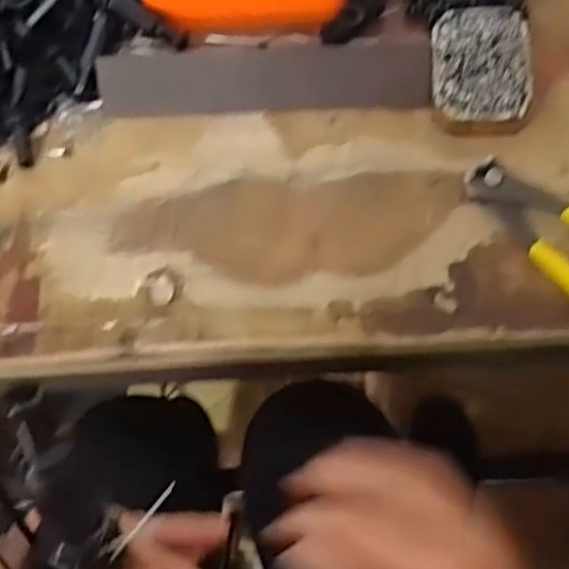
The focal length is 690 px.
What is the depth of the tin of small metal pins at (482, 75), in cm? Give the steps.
Edges: (482, 5), (482, 129)
Real span ≈ 8.0 cm
Span in pixels = 129 − 5 = 124 px
Distance from the camera = focal length × real span / span in pixels = 690 × 8.0 / 124 = 44.5 cm
